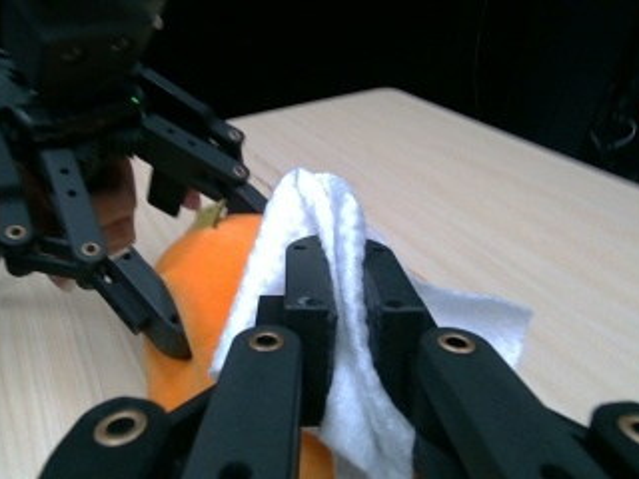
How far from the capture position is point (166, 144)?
184 mm

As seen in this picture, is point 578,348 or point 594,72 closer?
point 578,348

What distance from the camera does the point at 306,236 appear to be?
0.356 ft

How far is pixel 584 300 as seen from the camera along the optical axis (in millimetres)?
333

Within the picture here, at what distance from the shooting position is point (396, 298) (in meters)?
0.081

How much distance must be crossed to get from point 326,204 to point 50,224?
0.368 feet

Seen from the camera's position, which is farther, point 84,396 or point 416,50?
point 416,50

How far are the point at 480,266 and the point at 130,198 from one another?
272 mm

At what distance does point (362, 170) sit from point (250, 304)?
405 millimetres

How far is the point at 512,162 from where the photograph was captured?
1.699ft

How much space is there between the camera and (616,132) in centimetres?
163.5

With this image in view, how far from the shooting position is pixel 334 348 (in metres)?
0.081

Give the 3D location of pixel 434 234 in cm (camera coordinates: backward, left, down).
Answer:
(-39.3, -10.1, -0.4)

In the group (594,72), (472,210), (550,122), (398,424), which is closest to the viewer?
(398,424)

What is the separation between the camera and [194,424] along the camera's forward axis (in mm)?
61

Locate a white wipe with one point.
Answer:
[338, 278]

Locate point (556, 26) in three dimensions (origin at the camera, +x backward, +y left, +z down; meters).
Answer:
(-1.411, -0.743, -0.671)
